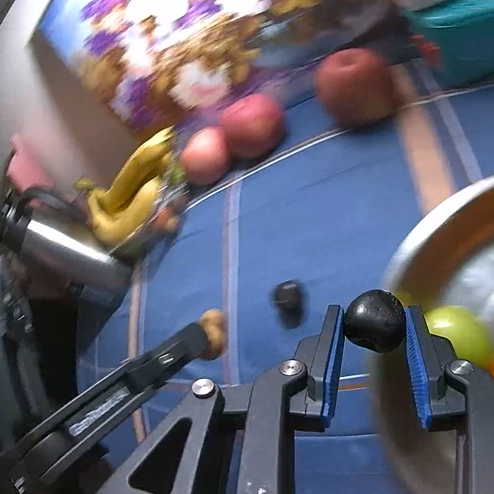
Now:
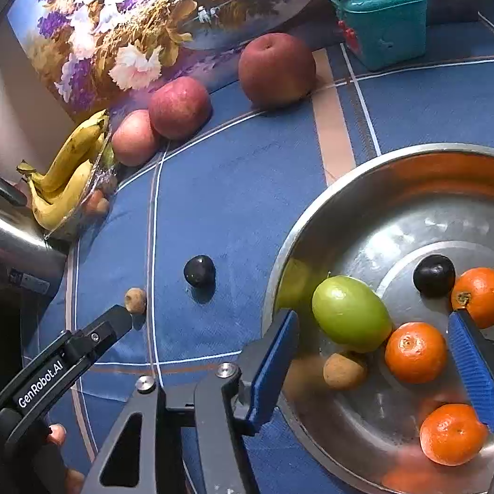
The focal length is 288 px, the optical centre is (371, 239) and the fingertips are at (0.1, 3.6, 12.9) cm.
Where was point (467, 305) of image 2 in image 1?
out of view
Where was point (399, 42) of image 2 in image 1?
[479, 57]
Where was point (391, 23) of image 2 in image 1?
[472, 38]
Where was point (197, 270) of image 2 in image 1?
[290, 296]
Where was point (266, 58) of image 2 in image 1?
[347, 76]
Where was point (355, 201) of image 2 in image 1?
[459, 228]
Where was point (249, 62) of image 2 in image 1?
[328, 79]
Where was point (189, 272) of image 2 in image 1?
[280, 297]
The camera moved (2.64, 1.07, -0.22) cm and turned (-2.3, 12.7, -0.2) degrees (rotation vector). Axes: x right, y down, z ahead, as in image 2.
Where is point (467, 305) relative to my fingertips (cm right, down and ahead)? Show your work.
Match in image 1: out of view, so can't triangulate
Estimated depth ≈ 15.2 cm
Right of the camera ≈ 5.4 cm
Down from the camera ≈ 3.7 cm
Offset = (right, down, depth) − fingertips = (5.4, 3.7, 15.2) − (0.1, 3.6, 12.9) = (5.3, 0.1, 2.3) cm
Between the fingers? no
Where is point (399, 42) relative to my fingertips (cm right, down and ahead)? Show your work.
Match in image 1: (479, 57)
Lens distortion: too large to triangulate
Estimated depth ≈ 23.7 cm
Right of the camera ≈ 2.8 cm
Down from the camera ≈ -19.6 cm
Offset = (right, down, depth) − fingertips = (2.8, -19.6, 23.7) − (0.1, 3.6, 12.9) = (2.7, -23.2, 10.8) cm
Between the fingers? no
